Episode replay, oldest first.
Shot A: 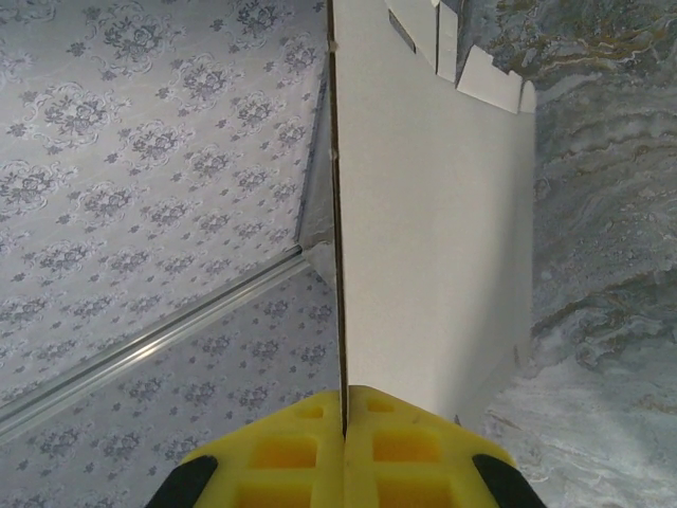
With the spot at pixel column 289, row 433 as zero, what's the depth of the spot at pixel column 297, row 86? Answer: 462 mm
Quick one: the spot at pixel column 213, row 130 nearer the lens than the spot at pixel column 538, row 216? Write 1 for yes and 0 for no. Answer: 0
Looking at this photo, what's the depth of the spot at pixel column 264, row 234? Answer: 740 mm
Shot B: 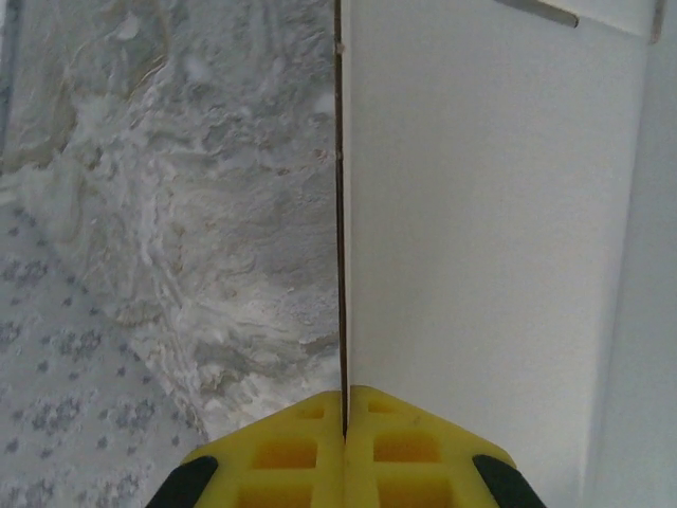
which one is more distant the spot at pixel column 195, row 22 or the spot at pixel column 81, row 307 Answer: the spot at pixel column 81, row 307
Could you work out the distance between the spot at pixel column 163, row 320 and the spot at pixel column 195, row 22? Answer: 301 mm
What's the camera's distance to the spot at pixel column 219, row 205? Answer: 322 mm
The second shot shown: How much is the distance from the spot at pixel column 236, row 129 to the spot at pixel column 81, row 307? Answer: 412 mm
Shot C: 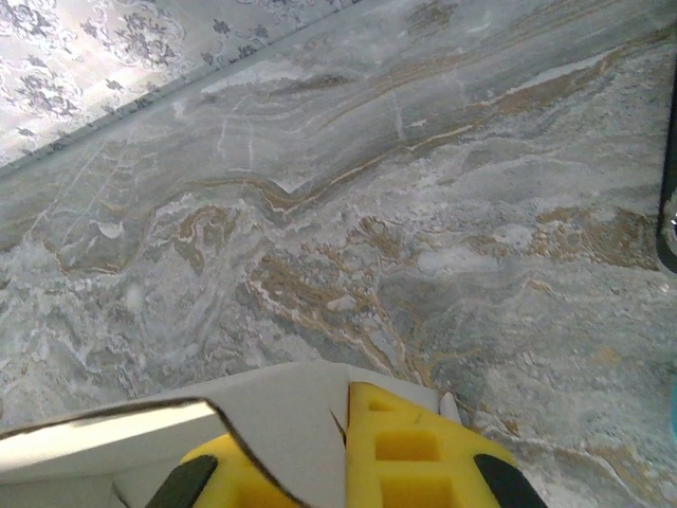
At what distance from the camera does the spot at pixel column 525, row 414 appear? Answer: 175 mm
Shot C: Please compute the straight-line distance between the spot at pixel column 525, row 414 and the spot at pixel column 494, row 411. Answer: 12 mm
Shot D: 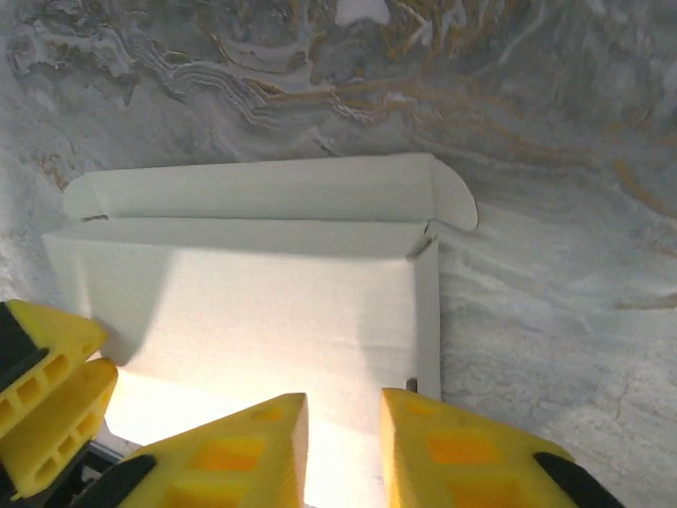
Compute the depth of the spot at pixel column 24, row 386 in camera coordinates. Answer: 162 mm
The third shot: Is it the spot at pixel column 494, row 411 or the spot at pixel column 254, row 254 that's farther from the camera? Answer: the spot at pixel column 254, row 254
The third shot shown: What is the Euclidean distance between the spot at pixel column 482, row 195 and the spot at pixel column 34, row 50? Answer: 360 mm
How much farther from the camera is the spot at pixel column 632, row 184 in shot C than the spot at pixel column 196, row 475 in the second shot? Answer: 127 mm
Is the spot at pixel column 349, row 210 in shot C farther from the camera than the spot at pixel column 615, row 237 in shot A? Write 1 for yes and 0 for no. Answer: 0
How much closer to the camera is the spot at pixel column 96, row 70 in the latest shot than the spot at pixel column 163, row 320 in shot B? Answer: 227 mm
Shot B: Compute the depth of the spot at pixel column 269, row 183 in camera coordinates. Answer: 286 mm
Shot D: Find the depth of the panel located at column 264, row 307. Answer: 158 mm
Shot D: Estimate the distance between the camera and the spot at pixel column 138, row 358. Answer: 206 mm
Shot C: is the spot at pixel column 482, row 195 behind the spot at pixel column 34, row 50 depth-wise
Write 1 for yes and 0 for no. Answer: 0
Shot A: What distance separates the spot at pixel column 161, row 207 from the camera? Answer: 526 mm
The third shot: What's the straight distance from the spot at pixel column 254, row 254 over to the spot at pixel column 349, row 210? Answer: 67 mm
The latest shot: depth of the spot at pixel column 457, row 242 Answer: 162 mm
